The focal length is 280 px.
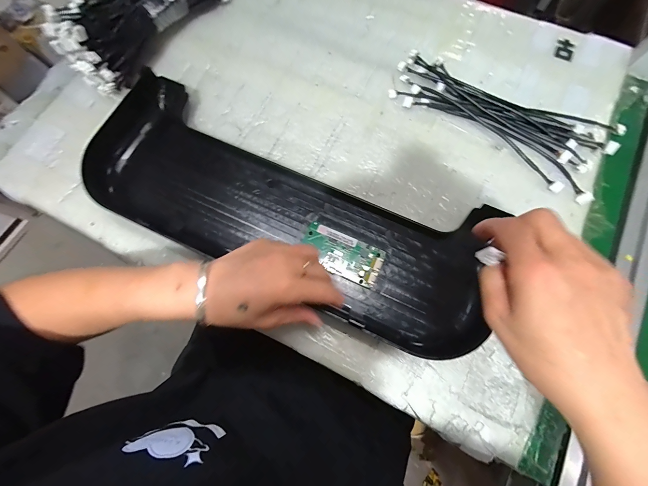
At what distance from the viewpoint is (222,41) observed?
0.43m

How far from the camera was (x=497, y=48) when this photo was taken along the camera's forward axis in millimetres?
423

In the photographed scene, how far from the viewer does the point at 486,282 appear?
20.8 centimetres

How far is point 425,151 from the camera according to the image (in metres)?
0.37

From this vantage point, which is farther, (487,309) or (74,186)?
(74,186)

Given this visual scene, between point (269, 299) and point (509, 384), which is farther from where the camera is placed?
point (509, 384)

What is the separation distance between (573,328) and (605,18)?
133.2cm

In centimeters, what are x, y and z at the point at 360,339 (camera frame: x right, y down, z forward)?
(4.0, 10.6, 31.0)

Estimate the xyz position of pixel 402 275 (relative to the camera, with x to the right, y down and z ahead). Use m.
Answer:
(0.090, 0.037, 0.325)

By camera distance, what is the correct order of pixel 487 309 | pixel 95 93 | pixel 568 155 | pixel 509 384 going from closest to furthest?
1. pixel 487 309
2. pixel 509 384
3. pixel 568 155
4. pixel 95 93

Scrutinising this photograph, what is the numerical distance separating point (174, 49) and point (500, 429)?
637mm

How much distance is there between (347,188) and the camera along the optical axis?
1.187ft

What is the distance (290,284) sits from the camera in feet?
0.73

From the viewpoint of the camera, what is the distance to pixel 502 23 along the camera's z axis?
0.43m

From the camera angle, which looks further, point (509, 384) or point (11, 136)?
point (11, 136)

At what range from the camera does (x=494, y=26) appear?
1.410 ft

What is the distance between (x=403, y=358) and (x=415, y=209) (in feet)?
0.58

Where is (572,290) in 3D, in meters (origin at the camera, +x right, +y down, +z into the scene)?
(0.147, 0.028, 0.167)

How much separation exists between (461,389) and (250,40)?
1.790 ft

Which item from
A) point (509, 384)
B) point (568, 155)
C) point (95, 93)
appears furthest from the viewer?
point (95, 93)

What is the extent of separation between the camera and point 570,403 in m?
0.16

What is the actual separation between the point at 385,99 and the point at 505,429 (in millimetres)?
419

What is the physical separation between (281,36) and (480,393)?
21.43 inches
